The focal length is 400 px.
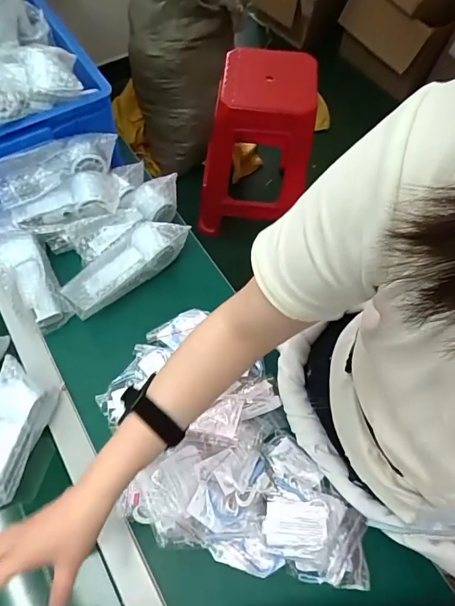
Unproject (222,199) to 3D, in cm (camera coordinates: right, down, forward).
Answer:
(-2.4, -37.7, 146.4)

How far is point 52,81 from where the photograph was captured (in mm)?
572

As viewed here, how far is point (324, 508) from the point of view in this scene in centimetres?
49.3

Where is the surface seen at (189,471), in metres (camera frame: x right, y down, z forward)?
(-0.048, 0.206, 0.482)

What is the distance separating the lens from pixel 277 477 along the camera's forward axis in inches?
20.69

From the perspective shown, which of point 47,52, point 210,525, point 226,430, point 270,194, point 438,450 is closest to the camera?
point 438,450

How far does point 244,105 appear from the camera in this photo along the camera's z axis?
1.159m

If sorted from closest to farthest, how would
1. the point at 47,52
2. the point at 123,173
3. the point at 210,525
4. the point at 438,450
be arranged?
the point at 438,450, the point at 210,525, the point at 47,52, the point at 123,173

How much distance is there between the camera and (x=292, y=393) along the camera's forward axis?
53.7 centimetres

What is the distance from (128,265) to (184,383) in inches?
11.44

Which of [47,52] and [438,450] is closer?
[438,450]

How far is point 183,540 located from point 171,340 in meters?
0.263

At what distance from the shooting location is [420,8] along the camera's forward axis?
1.588m

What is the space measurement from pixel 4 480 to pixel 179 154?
4.872 ft

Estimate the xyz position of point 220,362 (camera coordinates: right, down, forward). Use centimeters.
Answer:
(-0.8, 5.7, 38.4)

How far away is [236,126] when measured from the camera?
4.078 ft

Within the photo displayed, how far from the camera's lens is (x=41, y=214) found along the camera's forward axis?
617mm

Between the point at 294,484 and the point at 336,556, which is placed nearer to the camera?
the point at 336,556

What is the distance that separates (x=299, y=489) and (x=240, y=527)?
9.0 cm

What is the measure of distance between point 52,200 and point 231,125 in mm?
795

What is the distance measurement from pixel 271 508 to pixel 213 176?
116.3cm

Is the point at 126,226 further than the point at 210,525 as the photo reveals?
Yes

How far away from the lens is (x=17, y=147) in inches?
23.20
